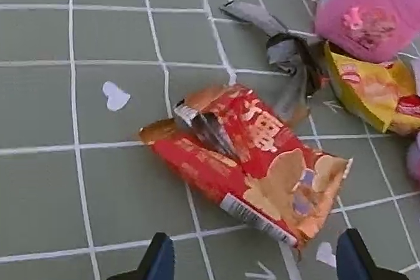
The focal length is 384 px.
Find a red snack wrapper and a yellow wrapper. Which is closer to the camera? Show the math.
Red snack wrapper: pixel (250, 162), depth ≈ 19.0 cm
Yellow wrapper: pixel (374, 94), depth ≈ 28.2 cm
Depths: 19.0 < 28.2
Closer: red snack wrapper
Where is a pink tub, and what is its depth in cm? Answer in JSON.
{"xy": [381, 3], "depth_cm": 26.8}
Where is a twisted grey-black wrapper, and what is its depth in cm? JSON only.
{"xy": [288, 57], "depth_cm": 26.4}
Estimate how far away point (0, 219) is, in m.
0.143
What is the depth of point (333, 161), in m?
0.204
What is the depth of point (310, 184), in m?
0.199
